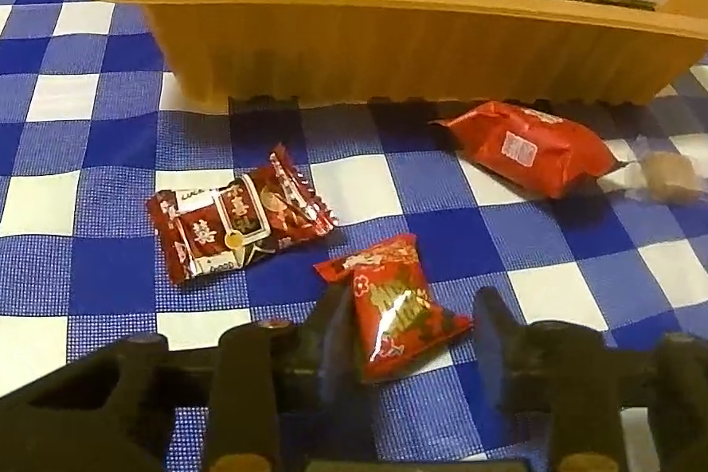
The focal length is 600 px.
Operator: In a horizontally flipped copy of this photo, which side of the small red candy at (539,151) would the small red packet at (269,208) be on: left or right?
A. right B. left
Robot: A.
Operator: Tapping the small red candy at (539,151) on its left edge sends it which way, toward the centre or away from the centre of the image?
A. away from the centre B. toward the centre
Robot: A.
